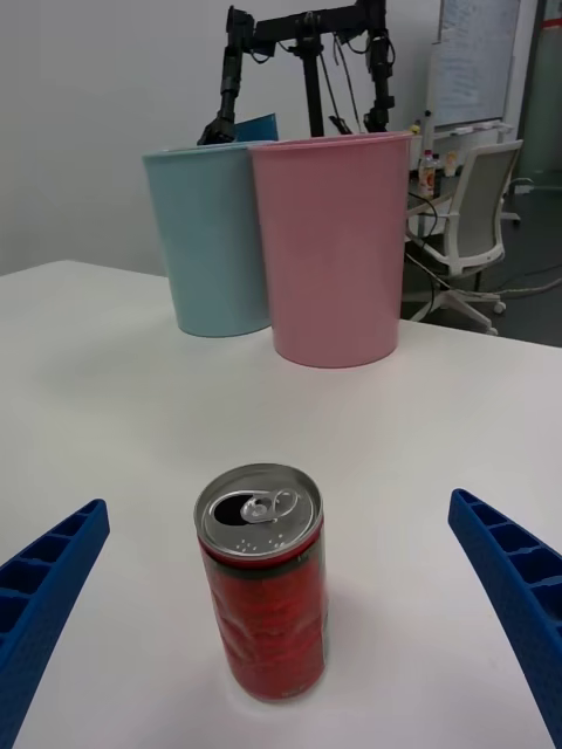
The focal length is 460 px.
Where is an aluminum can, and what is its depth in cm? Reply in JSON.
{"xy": [262, 581], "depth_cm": 17.0}
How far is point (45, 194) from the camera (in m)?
1.489
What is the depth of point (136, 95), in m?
1.657
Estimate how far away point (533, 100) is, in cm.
578.1
